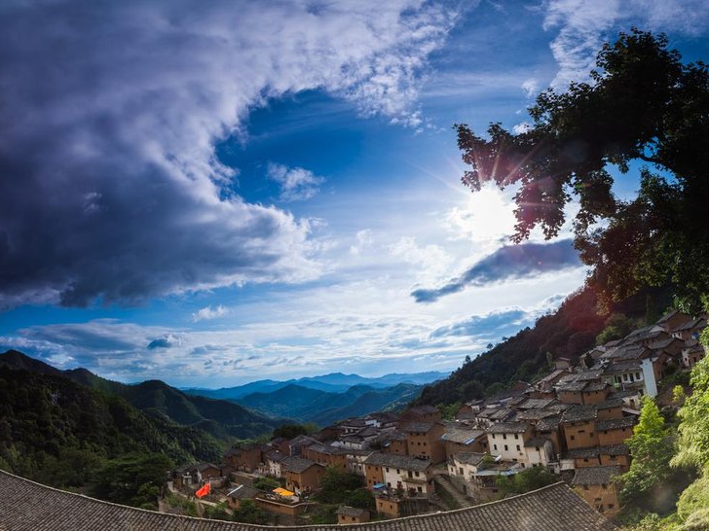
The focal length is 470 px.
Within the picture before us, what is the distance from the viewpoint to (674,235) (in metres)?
9.13

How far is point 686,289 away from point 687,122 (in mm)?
3719

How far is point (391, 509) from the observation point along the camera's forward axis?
108 ft

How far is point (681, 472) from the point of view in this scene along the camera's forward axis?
2459cm

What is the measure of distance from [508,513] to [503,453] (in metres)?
24.7

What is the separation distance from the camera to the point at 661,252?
9604 millimetres

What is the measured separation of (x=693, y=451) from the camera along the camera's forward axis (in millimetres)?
10093

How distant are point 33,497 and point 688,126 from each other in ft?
73.3

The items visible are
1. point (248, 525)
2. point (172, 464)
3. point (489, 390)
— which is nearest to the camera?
point (248, 525)

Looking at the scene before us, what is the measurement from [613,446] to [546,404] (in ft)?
31.1

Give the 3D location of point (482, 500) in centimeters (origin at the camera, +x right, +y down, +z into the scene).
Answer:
(871, 1601, 3186)

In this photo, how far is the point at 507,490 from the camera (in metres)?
30.2

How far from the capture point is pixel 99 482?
158 ft

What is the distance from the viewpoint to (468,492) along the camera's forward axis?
33417 millimetres

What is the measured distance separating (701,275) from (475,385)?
67.6m

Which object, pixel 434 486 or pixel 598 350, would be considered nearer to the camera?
pixel 434 486

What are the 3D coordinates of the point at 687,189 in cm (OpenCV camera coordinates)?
(614, -141, 870)

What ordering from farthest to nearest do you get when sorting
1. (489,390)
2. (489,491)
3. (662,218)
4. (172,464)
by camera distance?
1. (489,390)
2. (172,464)
3. (489,491)
4. (662,218)

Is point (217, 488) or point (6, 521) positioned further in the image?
point (217, 488)

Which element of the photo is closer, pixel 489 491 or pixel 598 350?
pixel 489 491

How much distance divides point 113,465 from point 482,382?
5511cm

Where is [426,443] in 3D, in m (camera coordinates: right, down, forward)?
(6.37, 15.93, 41.65)

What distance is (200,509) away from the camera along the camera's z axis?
40207mm
